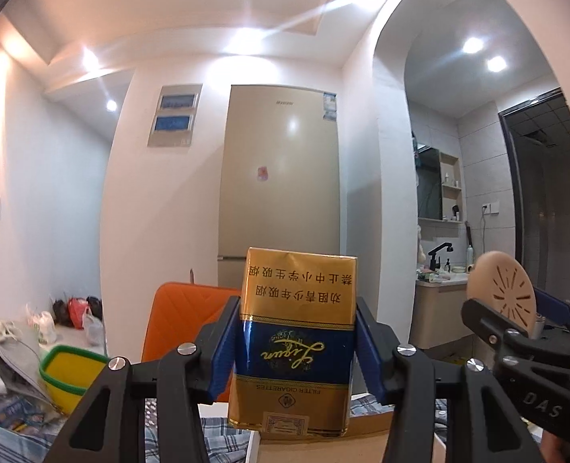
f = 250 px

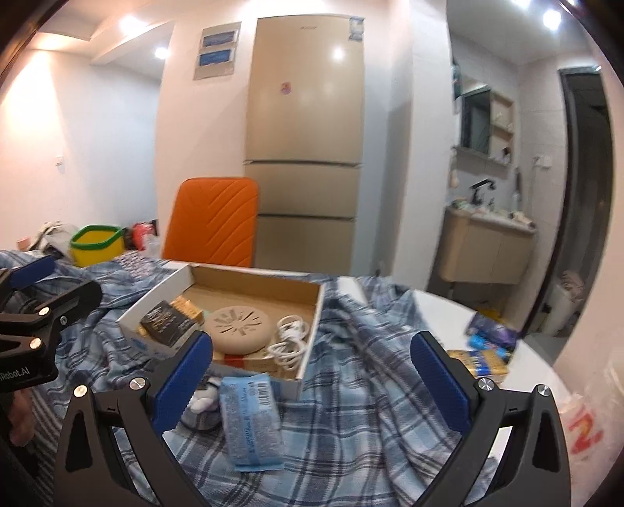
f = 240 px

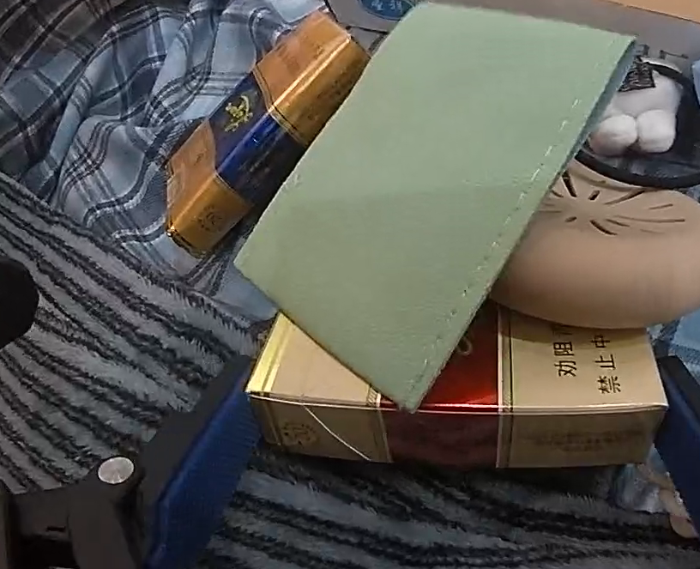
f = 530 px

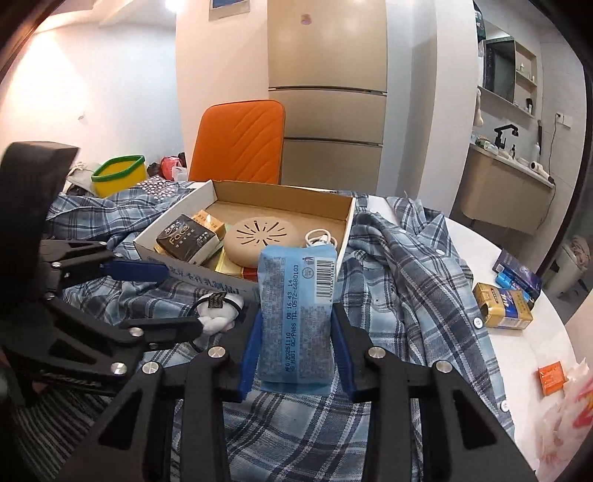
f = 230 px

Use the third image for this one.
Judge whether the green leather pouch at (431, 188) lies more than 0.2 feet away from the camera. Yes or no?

yes

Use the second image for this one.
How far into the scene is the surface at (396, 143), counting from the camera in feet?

Roughly 3.9 feet from the viewpoint.

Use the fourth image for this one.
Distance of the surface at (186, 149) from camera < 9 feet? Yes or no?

yes

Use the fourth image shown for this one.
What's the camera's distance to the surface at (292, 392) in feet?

0.4 feet.

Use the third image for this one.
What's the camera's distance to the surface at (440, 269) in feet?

0.3 feet, roughly.

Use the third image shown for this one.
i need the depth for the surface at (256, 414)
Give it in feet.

Close to 0.4 feet.

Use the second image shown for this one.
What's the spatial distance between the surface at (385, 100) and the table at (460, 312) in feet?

Best guess: 4.9 feet.

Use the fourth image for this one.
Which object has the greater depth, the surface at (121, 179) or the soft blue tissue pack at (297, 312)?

My answer is the surface at (121, 179).

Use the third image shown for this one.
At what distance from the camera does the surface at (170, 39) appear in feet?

0.9 feet, roughly.

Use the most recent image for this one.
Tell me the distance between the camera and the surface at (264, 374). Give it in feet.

About 0.4 feet from the camera.

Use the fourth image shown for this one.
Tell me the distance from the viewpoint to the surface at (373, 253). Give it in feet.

Approximately 0.9 feet.

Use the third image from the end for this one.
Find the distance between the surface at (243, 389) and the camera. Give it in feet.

About 0.5 feet.

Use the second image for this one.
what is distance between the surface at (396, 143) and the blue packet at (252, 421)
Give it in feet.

Roughly 4.6 feet.

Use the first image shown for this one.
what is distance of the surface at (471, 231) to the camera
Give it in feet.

Around 5.6 feet.

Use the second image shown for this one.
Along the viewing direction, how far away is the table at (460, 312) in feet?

Its depth is about 1.2 feet.

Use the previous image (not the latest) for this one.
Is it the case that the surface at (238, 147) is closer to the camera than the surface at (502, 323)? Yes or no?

no

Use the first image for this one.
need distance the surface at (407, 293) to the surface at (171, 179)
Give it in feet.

It's about 5.1 feet.

